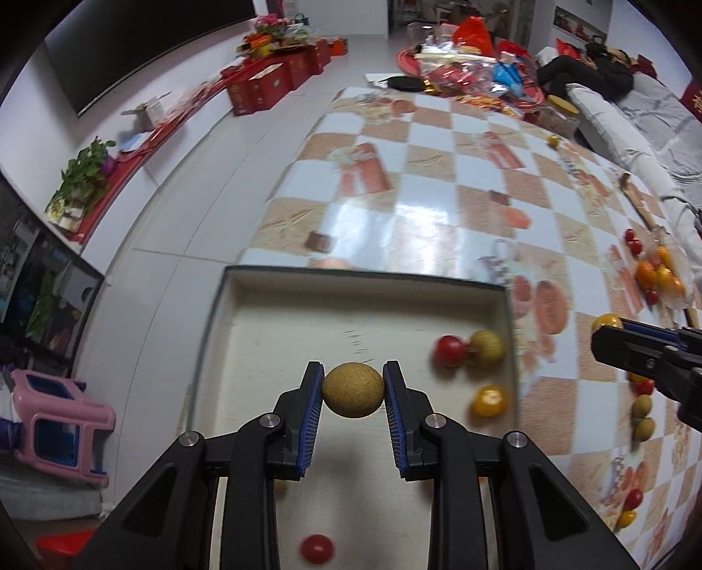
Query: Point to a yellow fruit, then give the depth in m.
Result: (489, 400), 0.15 metres
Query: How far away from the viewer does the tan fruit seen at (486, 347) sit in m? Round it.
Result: 0.17
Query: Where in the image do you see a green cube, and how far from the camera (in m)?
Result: not in this picture
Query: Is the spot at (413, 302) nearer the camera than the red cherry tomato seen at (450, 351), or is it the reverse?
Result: red cherry tomato seen at (450, 351)
